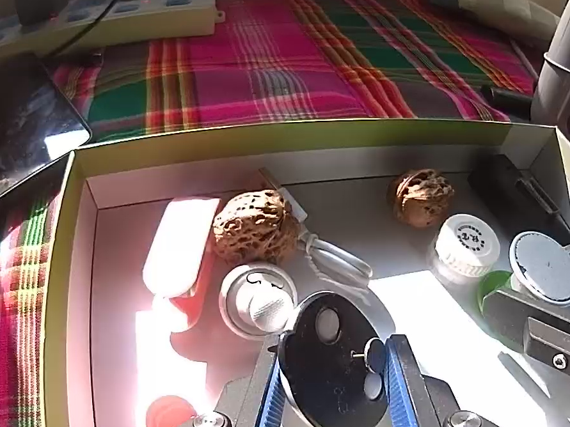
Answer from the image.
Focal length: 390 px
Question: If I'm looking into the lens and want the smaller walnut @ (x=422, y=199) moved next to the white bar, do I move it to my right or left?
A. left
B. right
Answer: B

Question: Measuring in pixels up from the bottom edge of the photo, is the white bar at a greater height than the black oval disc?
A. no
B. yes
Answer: B

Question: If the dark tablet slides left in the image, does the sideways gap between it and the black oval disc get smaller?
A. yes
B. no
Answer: B

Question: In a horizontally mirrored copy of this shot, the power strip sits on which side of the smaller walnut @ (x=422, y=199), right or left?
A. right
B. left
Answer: A

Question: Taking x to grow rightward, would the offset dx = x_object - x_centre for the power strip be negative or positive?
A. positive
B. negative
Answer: B

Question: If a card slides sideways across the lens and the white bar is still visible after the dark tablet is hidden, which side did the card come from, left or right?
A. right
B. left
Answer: B

